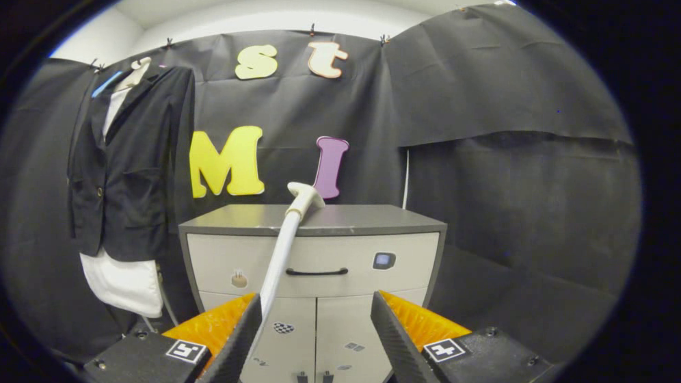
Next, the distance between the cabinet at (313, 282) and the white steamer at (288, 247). ~0.108 m
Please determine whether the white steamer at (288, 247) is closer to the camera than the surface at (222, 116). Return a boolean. True
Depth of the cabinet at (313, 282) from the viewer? ~0.375 m
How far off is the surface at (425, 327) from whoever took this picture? ~0.086 m
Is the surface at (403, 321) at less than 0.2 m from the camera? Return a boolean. True
